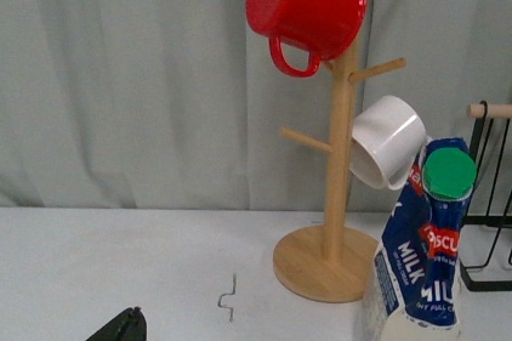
moving the gripper 36 centimeters forward: do the fingertips end up short of the green cap at column 450, row 168?
no
To head to the green cap at column 450, row 168, should the cup at column 307, row 0 move down or up in the image?
down
What horizontal direction, left or right, takes the cup at column 307, row 0 to the green cap at column 450, row 168 in this picture?
right
If the fingertips moved straight toward the wooden mug tree at column 320, row 261 and could travel 20 centimeters, would they reach it?
no
